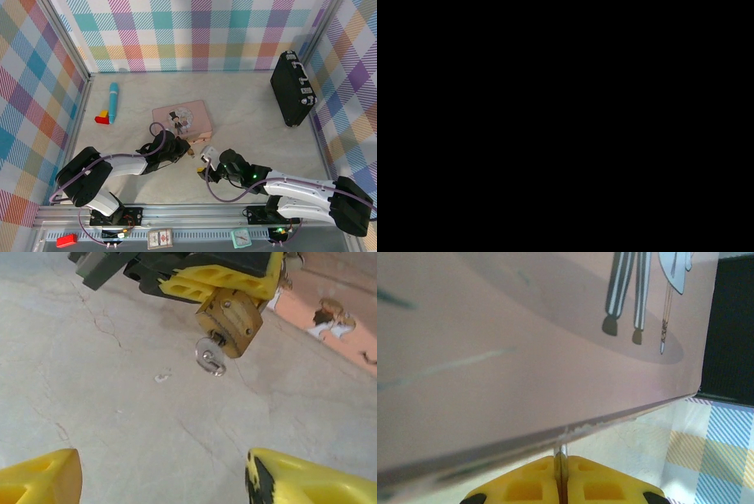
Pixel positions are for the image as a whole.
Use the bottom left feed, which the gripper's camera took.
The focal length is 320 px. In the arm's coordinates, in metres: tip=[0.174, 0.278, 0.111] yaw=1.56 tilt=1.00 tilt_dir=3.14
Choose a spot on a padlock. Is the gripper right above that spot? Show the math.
Padlock: pixel (229, 320)
Going straight down, the gripper lands at: (165, 500)
Offset right in the image ~ 0.032 m
Offset up in the image ~ 0.070 m
Image right, in the arm's axes = (cos(yaw), sin(yaw)) = (cos(1.56), sin(1.56)) = (0.011, 1.000)
Image up, in the arm's axes = (-sin(yaw), cos(yaw)) = (-1.000, 0.011)
Move = offset right * image right + offset up * image up = 0.032 * (0.011, 1.000) + 0.070 * (-1.000, 0.011) = (-0.070, 0.033) m
Target = tip + move = (0.174, 0.278) + (-0.070, 0.033) = (0.104, 0.311) m
Distance to move = sqrt((-0.070)**2 + 0.033**2) = 0.077 m
Lined up (within 0.02 m)? 0.077 >= 0.02, so no
